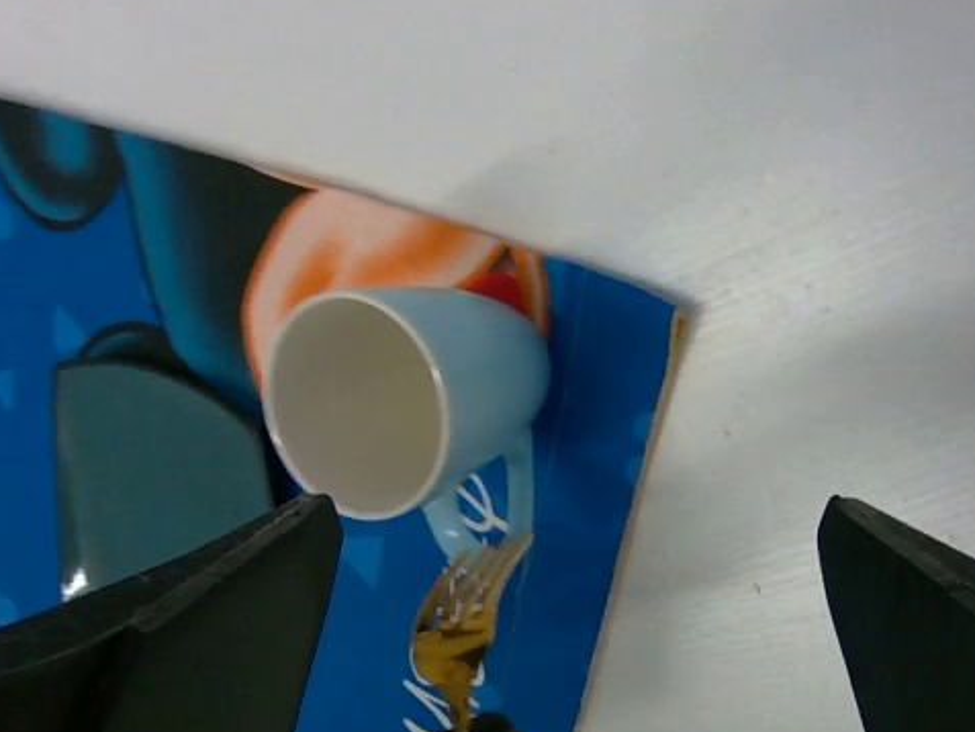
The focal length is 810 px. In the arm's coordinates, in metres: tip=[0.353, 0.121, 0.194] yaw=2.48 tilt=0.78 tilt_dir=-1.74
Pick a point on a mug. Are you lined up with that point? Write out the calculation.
Mug: pixel (407, 405)
Going straight down, the gripper lands at: (785, 368)
Gap right in the image ≈ -0.138 m
Gap up in the image ≈ -0.015 m
Image right, in the arm's axes = (cos(yaw), sin(yaw)) = (cos(2.48), sin(2.48)) = (-0.789, 0.614)
Image up, in the arm's axes = (-sin(yaw), cos(yaw)) = (-0.614, -0.789)
Move = gap right × image right + gap up × image up = -0.138 × (-0.789, 0.614) + (-0.015) × (-0.614, -0.789) = (0.118, -0.073) m
Goal = tip + move = (0.353, 0.121) + (0.118, -0.073) = (0.471, 0.048) m
Distance to move = √(0.118² + (-0.073)²) = 0.139 m
Lined up (within 0.02 m)? 0.139 ≥ 0.02, so no
